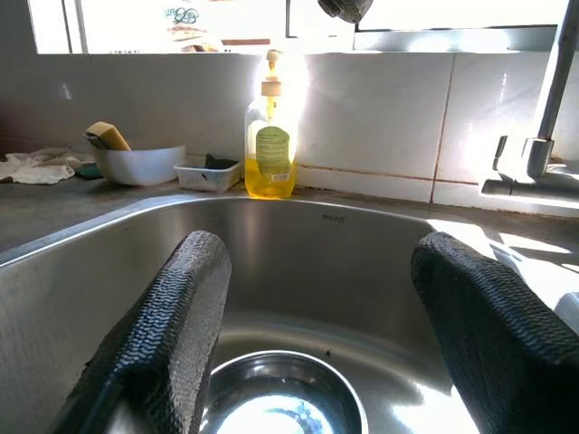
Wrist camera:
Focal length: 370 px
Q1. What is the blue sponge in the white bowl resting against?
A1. The sponge is yellow, not blue; it rests on the bowl's rim.

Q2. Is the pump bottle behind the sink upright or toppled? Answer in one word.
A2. Upright

Q3. which is deeper the spot at (x=174, y=268) or the spot at (x=393, y=170)
A3. The spot at (x=393, y=170) is further away.

Q4. distance the bowl at (x=281, y=398) and the spot at (x=468, y=81)
A4. ~409 mm

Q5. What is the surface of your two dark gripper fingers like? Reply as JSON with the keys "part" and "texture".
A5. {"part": "gripper fingers", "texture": "bumpy"}

